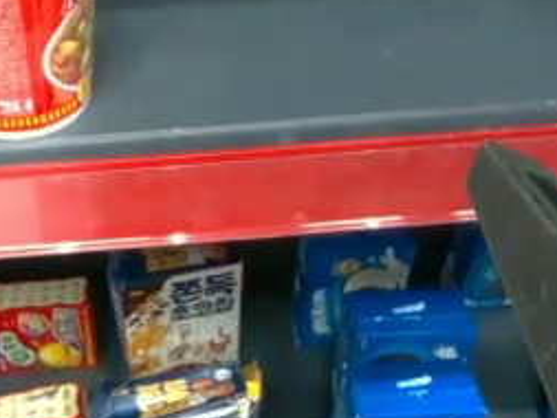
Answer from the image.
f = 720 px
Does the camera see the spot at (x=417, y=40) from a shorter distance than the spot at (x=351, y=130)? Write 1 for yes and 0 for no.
0
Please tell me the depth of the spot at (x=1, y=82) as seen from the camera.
~282 mm
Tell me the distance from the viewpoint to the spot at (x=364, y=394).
~551 mm
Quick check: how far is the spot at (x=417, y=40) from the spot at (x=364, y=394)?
~278 mm
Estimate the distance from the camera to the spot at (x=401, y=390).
~555 mm
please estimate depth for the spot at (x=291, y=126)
~321 mm
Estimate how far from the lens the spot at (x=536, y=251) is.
~115 mm
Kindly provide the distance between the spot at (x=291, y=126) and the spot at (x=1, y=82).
~126 mm
